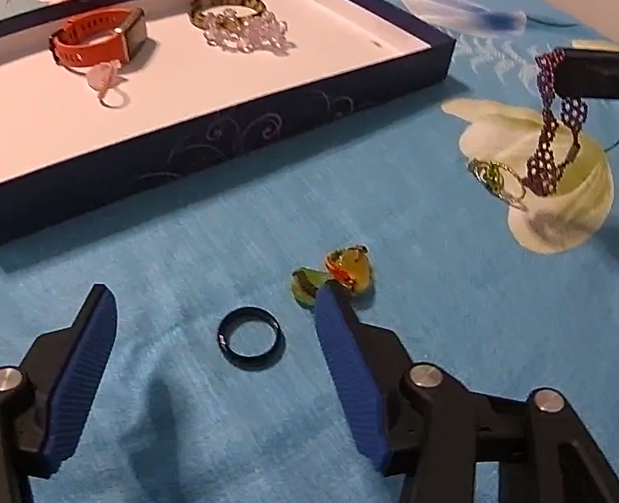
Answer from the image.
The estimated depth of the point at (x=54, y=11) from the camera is 0.245 m.
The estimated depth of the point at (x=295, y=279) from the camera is 0.164 m.
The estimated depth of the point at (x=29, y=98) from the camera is 0.216 m.
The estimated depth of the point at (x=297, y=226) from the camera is 0.190 m.
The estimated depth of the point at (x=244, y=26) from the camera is 0.286 m.
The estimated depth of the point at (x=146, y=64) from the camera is 0.251 m.
